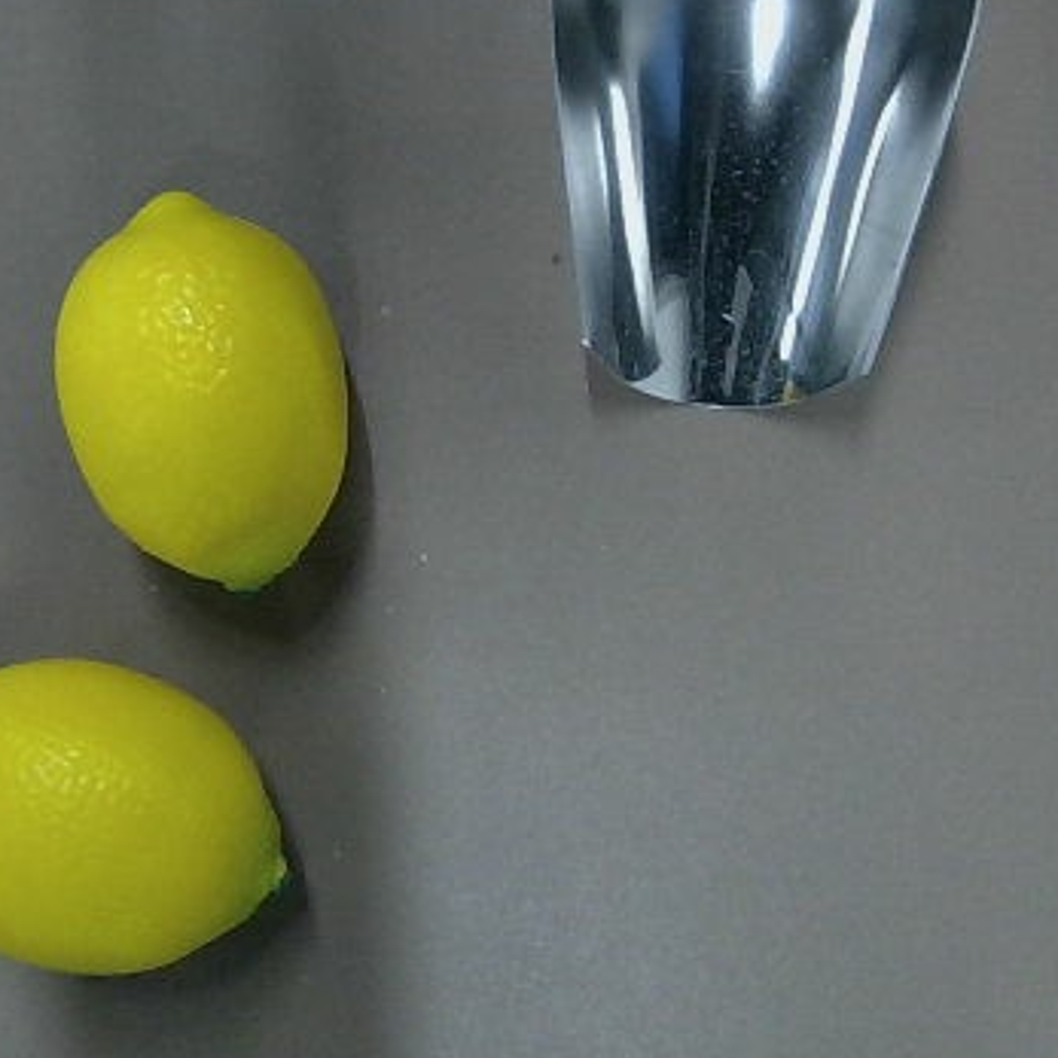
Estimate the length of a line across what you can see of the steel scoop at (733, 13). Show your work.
Real size ~ 9.6 cm
Edges: (553, 13), (977, 13)
Size in pixels = 977 - 553 = 424 px
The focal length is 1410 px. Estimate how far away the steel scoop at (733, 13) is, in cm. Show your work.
Depth = focal length * real size / size in pixels = 1410 * 9.6 / 424 = 31.9 cm
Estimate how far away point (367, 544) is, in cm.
36.4
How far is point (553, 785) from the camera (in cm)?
36.2
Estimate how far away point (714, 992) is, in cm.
36.0
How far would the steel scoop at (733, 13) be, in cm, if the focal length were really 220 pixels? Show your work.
Depth = focal length * real size / size in pixels = 220 * 9.6 / 424 = 5.0 cm
